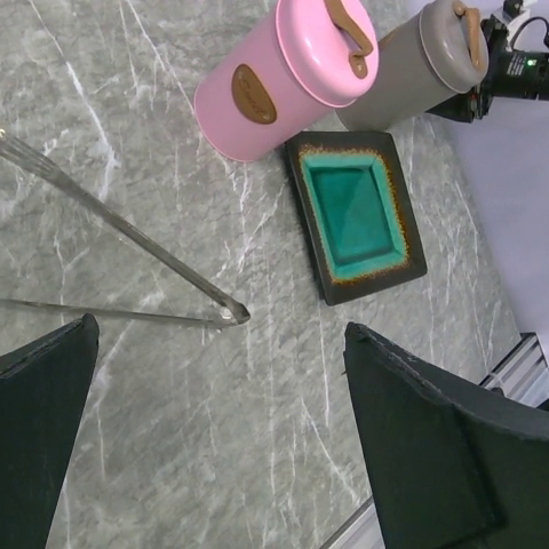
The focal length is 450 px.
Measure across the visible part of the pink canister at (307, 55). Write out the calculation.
Physical size ≈ 18.8 cm
Edges: (198, 120), (369, 20)
Size in pixels = sqrt((369 - 198)^2 + (120 - 20)^2) = 198 px
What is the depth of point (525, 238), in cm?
79.0
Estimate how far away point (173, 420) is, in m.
0.401
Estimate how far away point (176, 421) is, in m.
0.403
